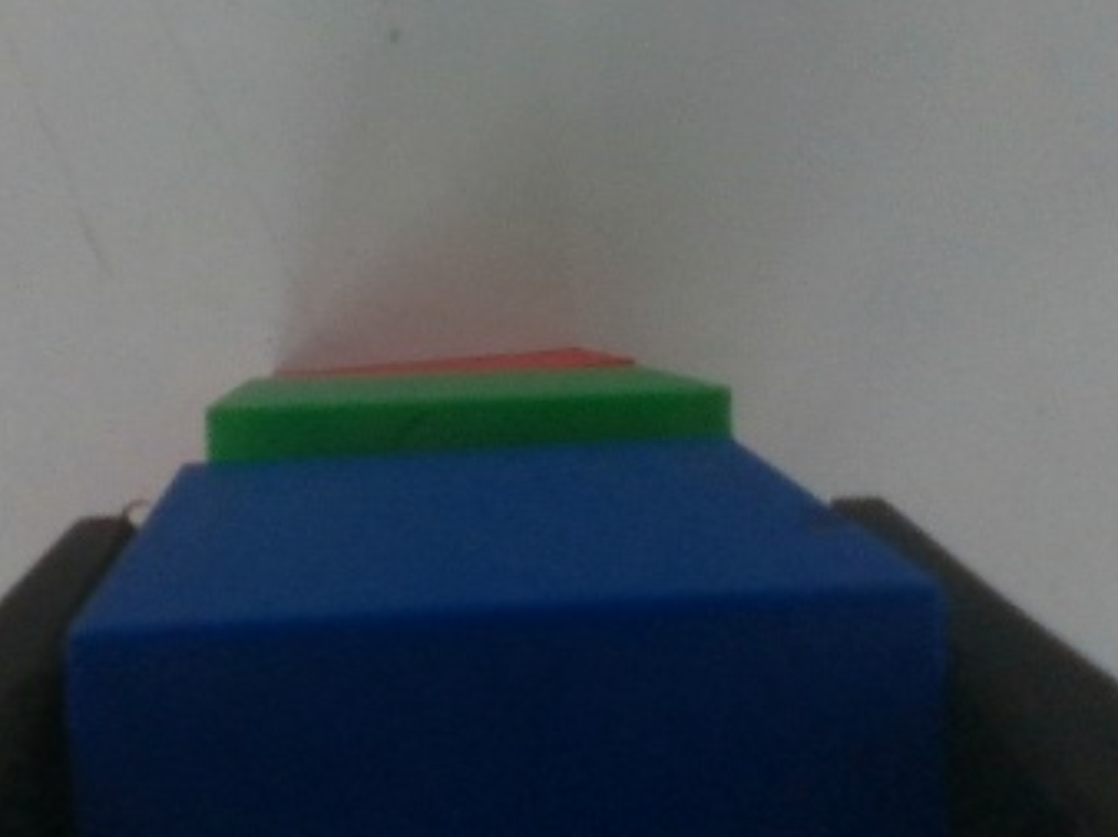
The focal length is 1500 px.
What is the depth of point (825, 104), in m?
0.243
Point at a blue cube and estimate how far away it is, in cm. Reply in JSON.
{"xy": [567, 636], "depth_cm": 11.3}
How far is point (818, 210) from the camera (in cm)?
24.2
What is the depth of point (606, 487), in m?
0.174
